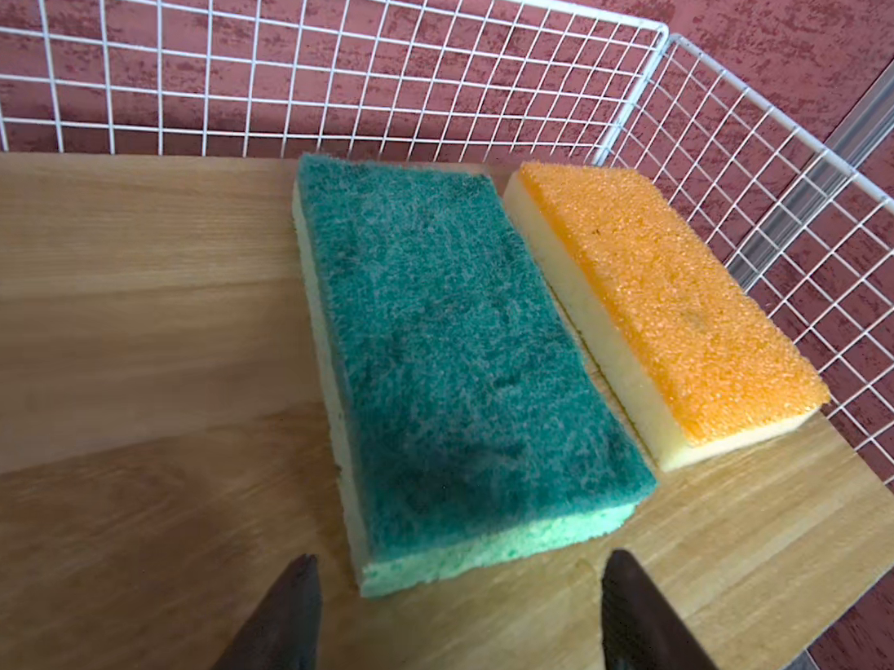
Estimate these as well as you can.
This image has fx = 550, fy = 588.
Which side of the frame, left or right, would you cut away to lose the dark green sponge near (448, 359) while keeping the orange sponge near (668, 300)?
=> Left.
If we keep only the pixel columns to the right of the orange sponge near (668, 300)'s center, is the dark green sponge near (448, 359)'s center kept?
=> No.
